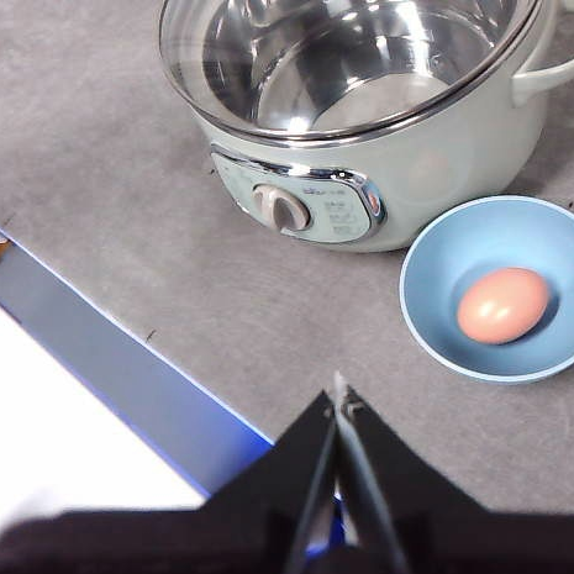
Query: Would a robot that believes the lid is further right than the egg seen at column 504, row 305 in this view be mistaken?
Result: yes
Query: Mirror this picture across its vertical midline: is the blue bowl seen at column 486, row 235 now right or left of centre?
Result: left
Query: Suppose the frame gets spun around a half turn. Would the lid then be to the left or right of the egg seen at column 504, row 305?
Result: right
Query: If you cut the photo in half but wanted to keep the part of the pot seen at column 374, row 74, which half would you throw away, right or left?
Result: left
